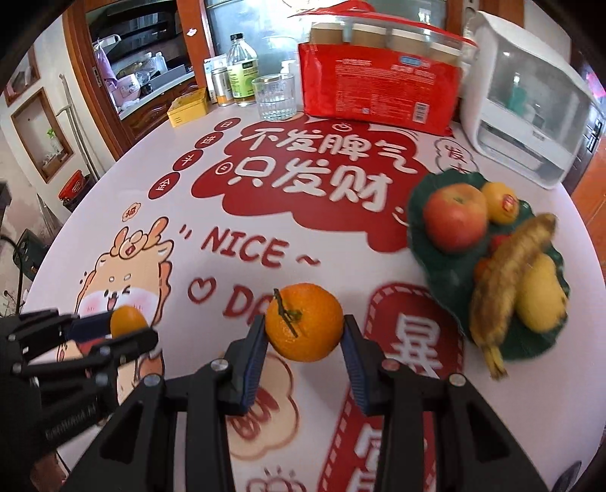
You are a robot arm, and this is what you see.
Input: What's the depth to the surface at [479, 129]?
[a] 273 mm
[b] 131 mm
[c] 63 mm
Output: [a]
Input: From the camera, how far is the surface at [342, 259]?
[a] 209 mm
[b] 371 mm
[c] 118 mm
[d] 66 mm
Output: [a]
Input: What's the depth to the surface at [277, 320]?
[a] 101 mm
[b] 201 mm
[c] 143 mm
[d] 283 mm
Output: [a]
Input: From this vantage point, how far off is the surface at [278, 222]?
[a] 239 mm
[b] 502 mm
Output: [a]
